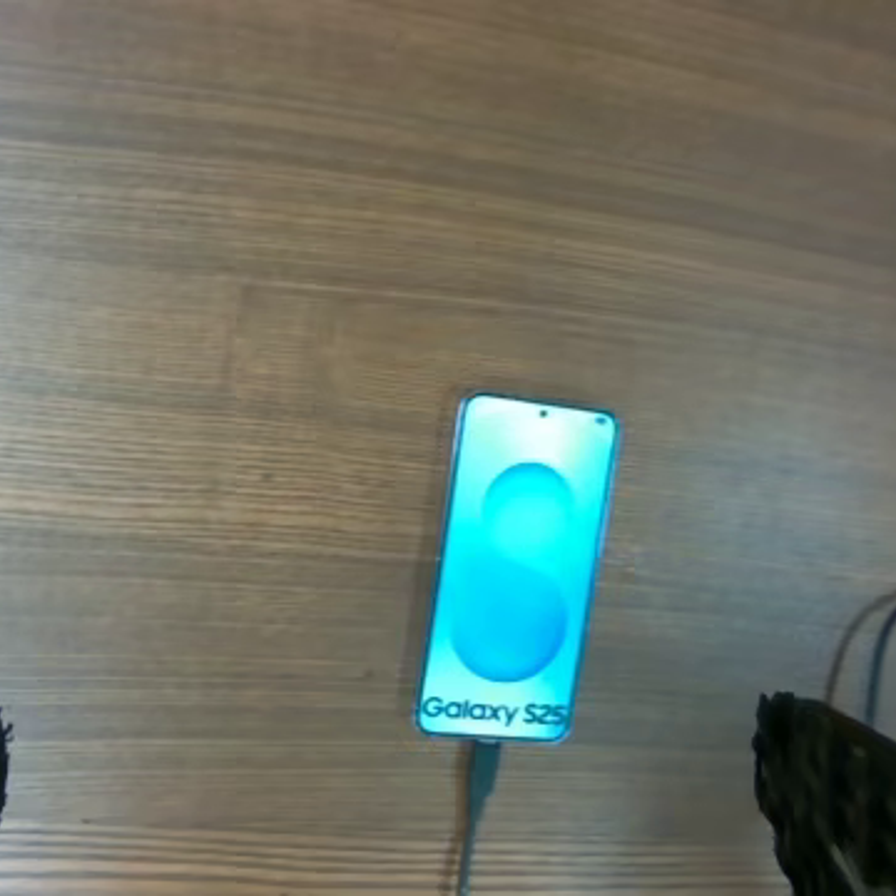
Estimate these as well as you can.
> Is the phone at pixel 536,449 located at the right of the gripper, in this picture? Return a boolean.
true
